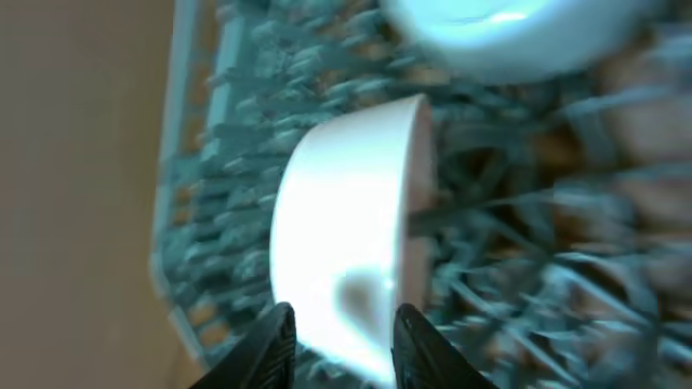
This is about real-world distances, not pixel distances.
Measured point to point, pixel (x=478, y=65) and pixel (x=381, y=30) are 127 millimetres apart.
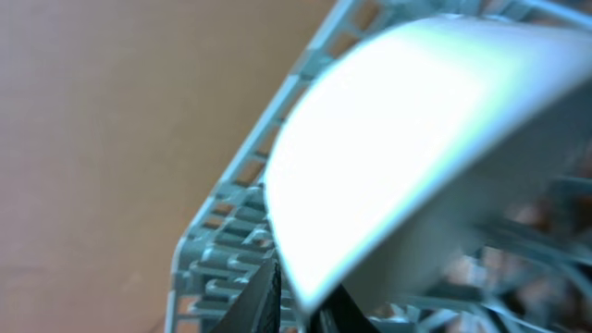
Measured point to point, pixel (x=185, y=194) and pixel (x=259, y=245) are 148 millimetres apart.
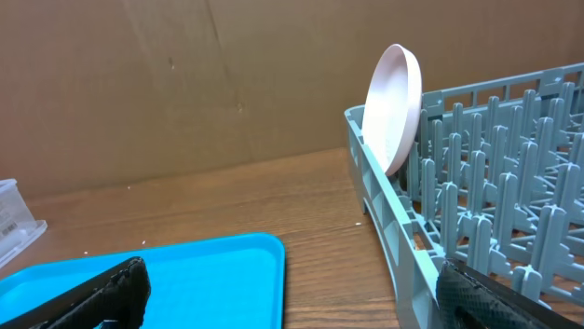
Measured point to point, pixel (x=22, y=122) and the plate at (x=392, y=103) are 761 millimetres apart.
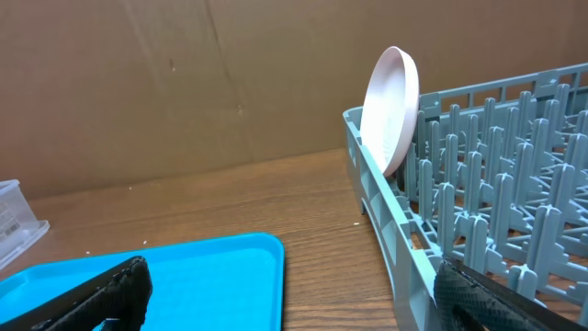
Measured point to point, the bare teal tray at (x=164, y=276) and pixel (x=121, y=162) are 397 millimetres apart.
